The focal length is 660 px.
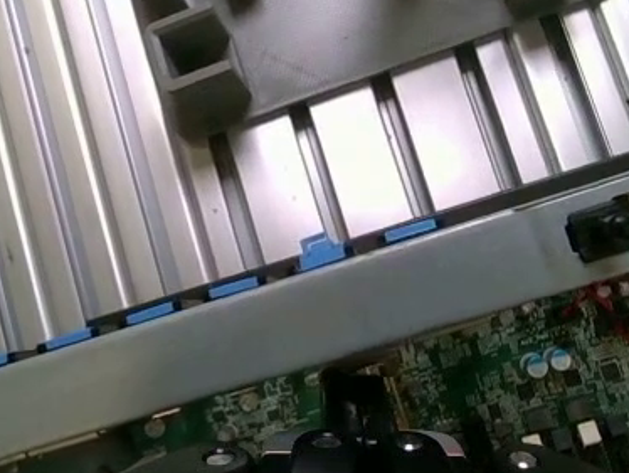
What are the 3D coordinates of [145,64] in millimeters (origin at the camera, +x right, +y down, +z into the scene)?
(-80, -81, 310)

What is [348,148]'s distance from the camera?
0.973 feet

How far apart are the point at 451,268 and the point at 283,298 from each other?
3.1cm

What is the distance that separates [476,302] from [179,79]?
18.2 centimetres

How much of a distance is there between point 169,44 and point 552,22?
0.551ft

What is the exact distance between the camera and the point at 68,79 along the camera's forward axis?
313 mm

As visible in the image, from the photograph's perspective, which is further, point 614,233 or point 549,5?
point 549,5

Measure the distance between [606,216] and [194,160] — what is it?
21.8 centimetres

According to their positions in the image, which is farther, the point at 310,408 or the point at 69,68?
the point at 69,68

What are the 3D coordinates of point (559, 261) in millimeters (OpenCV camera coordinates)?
(44, 4, 119)

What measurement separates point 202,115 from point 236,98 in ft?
0.058

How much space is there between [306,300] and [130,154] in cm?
21.0

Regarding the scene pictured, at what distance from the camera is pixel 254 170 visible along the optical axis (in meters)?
0.300

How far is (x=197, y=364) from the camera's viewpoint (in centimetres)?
12.2

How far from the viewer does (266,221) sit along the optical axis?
297mm

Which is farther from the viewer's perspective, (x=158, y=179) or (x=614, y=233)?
(x=158, y=179)

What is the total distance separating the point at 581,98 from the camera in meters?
0.289

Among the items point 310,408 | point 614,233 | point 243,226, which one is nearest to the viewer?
point 614,233

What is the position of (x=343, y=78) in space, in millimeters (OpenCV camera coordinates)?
(13, -71, 295)

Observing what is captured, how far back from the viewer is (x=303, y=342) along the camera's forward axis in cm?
12.1

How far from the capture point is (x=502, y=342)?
0.868 ft

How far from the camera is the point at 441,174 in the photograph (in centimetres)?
29.1

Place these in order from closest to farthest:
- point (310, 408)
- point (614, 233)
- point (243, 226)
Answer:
point (614, 233) < point (310, 408) < point (243, 226)
